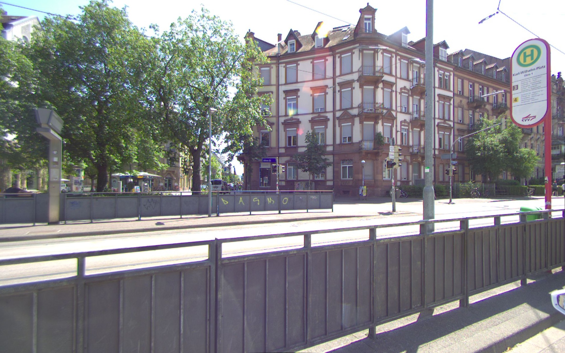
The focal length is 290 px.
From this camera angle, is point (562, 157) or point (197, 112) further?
point (562, 157)

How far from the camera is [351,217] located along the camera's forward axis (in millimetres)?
11838

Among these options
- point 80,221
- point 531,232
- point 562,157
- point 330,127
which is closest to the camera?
point 531,232

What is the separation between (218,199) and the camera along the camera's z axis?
1181cm

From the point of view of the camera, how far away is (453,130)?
37.3 meters

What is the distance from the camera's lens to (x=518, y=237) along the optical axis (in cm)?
398

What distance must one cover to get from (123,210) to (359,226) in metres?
8.13

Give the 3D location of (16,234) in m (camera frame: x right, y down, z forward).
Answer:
(-6.74, 1.35, 7.27)

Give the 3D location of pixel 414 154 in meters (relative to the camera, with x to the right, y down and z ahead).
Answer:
(14.51, -2.62, 32.32)

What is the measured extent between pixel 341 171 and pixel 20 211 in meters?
27.1

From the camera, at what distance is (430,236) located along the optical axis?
7.96 metres

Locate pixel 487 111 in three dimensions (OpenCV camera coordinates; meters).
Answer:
(29.12, -9.21, 41.64)

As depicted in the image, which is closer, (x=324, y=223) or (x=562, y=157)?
(x=324, y=223)

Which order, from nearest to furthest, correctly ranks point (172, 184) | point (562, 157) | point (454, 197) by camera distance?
point (454, 197) < point (562, 157) < point (172, 184)

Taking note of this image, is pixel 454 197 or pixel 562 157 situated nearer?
pixel 454 197

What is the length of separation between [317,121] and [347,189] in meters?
7.99

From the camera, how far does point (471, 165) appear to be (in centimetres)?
3616

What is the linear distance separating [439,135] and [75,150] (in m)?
37.3

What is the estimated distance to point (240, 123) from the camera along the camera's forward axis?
17.7m

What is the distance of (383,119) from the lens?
30.8 m

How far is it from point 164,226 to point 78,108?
40.4ft

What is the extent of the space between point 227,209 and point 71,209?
17.1 ft

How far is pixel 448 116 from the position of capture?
120ft
